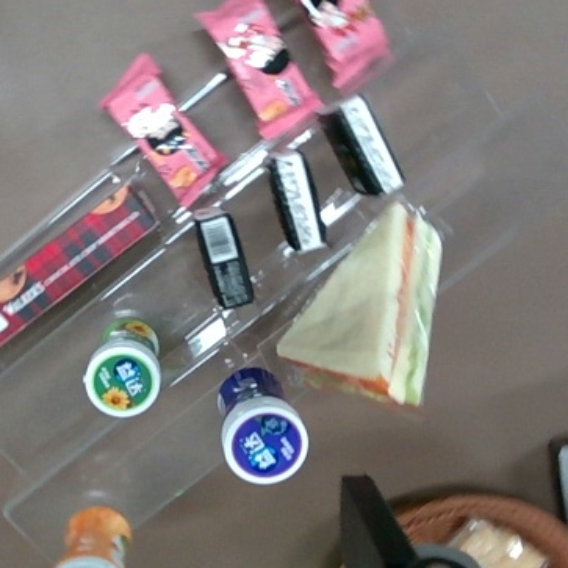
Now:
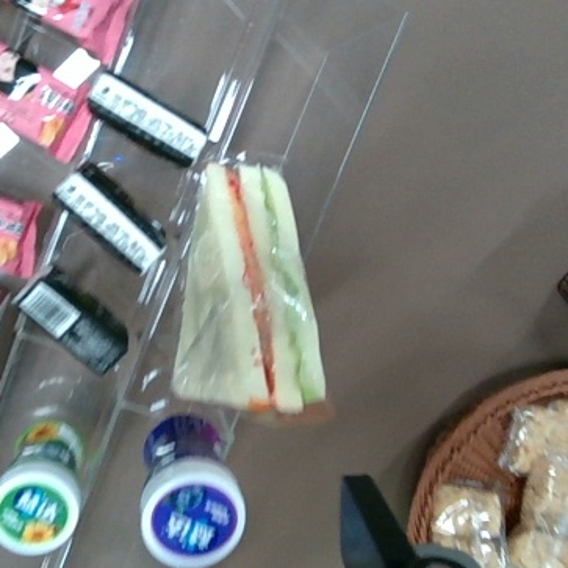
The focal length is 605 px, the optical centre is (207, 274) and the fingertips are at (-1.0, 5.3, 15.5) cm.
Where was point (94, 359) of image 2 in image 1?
[226, 294]
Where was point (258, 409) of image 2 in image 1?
[378, 386]
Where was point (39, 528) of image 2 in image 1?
[121, 394]
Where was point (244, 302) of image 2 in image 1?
[393, 309]
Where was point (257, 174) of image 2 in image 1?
[427, 229]
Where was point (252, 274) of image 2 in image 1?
[404, 294]
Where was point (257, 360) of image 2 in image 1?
[390, 353]
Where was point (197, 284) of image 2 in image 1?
[349, 281]
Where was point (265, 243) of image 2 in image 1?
[416, 278]
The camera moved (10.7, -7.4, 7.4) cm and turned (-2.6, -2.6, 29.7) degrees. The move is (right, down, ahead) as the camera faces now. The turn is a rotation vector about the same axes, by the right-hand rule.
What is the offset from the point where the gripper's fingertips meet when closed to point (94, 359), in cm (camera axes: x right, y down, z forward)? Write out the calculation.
Same point in image 1: (226, 294)
Lens distortion: small
With the camera's turn undone = (226, 294) rotated by (2.6, 2.6, -29.7) degrees = (253, 249)
Parallax in x = 253 - 94 = 159 px
Pixels from centre = 253 - 207 = 46 px
Depth = (focal length · move right - pixels from centre · move ahead) / parallax = (605 · 10.7 - 46 · 7.4) / 159 = (6473.5 - 340.4) / 159 = 6133.1 / 159 = 38.6 cm
Right of the camera = (x - centre x) · depth / focal length = (94 - 207) · 38.6 / 605 = -7.2 cm
Down from the camera = (y - centre y) · depth / focal length = (359 - 274) · 38.6 / 605 = 5.4 cm
Offset = (right, down, depth) - fingertips = (-7.2, 5.4, 38.6) - (-1.0, 5.3, 15.5) = (-6.2, 0.1, 23.1) cm
Between the fingers? no
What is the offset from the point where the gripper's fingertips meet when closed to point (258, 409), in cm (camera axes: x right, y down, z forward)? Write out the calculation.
Same point in image 1: (378, 386)
Lens distortion: small
With the camera's turn undone = (378, 386) rotated by (2.6, 2.6, -29.7) degrees = (433, 253)
Parallax in x = 433 - 258 = 175 px
Pixels from centre = 433 - 207 = 226 px
Depth = (focal length · move right - pixels from centre · move ahead) / parallax = (605 · 10.7 - 226 · 7.4) / 175 = (6473.5 - 1672.4) / 175 = 4801.1 / 175 = 27.4 cm
Right of the camera = (x - centre x) · depth / focal length = (258 - 207) · 27.4 / 605 = 2.3 cm
Down from the camera = (y - centre y) · depth / focal length = (409 - 274) · 27.4 / 605 = 6.1 cm
Offset = (right, down, depth) - fingertips = (2.3, 6.1, 27.4) - (-1.0, 5.3, 15.5) = (3.3, 0.8, 11.9) cm
Between the fingers? no
